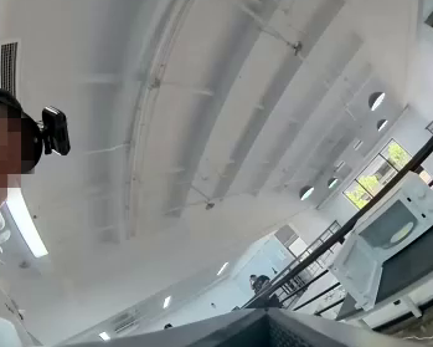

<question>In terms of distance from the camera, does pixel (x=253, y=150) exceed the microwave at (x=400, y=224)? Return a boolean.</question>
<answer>true</answer>
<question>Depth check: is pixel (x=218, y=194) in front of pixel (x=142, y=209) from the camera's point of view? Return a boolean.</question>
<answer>false</answer>
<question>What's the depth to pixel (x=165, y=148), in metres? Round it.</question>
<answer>3.4</answer>
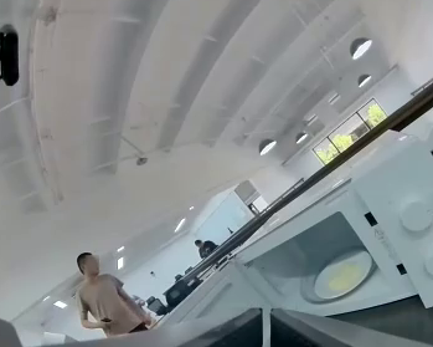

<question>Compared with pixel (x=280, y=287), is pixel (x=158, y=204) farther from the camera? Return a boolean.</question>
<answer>true</answer>
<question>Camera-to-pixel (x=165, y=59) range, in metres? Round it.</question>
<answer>3.0</answer>
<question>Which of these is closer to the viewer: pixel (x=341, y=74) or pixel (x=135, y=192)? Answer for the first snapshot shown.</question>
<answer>pixel (x=135, y=192)</answer>
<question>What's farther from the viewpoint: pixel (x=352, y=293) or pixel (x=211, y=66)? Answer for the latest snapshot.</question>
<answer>pixel (x=211, y=66)</answer>
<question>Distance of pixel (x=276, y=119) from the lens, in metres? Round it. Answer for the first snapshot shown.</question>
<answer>4.5</answer>
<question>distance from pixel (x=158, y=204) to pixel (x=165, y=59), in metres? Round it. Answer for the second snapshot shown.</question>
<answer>2.9</answer>
